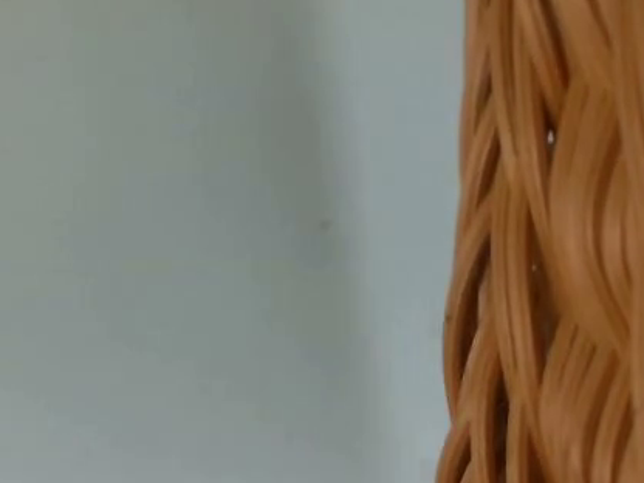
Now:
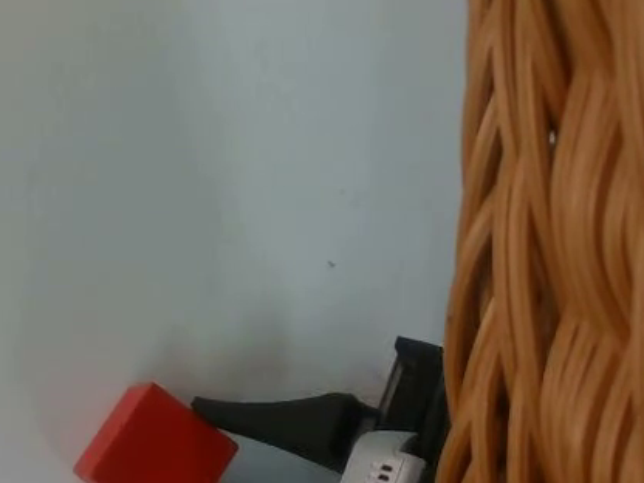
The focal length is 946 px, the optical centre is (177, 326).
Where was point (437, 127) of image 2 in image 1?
[67, 463]
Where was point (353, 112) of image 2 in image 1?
out of view
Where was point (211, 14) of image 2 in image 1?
out of view
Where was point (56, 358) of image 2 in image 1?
out of view
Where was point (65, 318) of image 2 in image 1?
out of view
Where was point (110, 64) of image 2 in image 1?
out of view
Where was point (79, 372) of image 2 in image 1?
out of view
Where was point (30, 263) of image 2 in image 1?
out of view
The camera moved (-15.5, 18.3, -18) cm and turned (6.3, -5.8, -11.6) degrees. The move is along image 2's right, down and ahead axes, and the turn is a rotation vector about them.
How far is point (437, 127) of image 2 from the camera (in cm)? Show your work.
Match in image 1: (67, 463)
Lens distortion: small
Without the rotation = (67, 463) rotated by (-6.3, 5.8, 11.6) degrees = (125, 553)
Shift in y = 553 - 127 = 426 px
Pixels from centre = 553 - 326 = 227 px
Depth = (focal length * move down - pixels from centre * move ahead) / shift = (946 * 18.3 - 227 * (-18)) / 426 = (17311.8 - (-4086)) / 426 = 21397.8 / 426 = 50.2 cm
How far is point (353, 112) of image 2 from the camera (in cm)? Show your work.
Match in image 1: out of view, so can't triangulate
Estimated depth ≈ 49.3 cm
